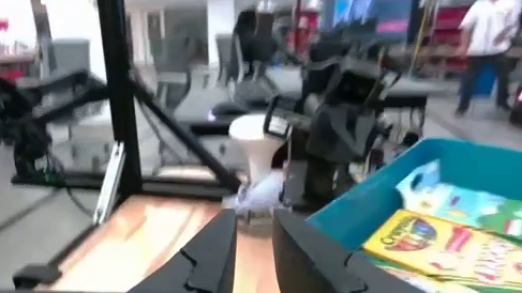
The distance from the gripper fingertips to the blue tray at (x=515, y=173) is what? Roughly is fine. About 29 centimetres straight-line.
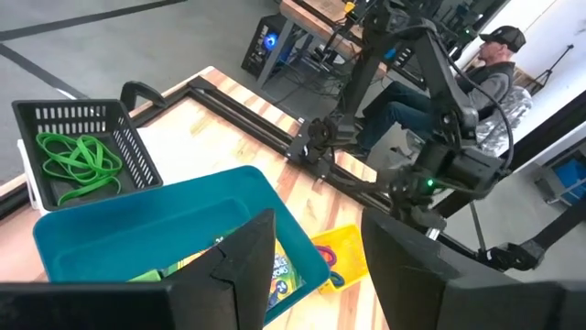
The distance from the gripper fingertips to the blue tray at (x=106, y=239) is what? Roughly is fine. About 32 centimetres straight-line.
